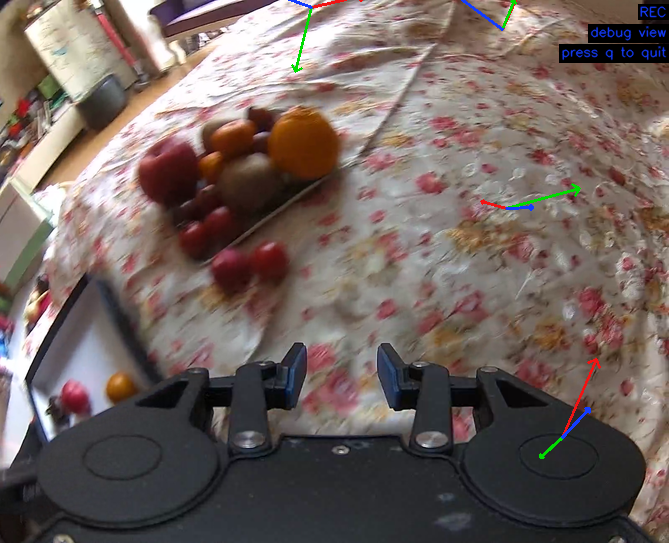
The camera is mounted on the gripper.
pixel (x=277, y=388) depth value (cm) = 9.0
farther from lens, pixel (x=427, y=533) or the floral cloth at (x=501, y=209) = floral cloth at (x=501, y=209)
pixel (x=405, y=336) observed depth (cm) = 20.8
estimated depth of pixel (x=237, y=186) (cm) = 25.8
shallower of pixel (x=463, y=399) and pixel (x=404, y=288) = pixel (x=463, y=399)
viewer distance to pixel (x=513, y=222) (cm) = 22.3
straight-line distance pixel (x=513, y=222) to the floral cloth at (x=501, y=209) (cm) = 1.5
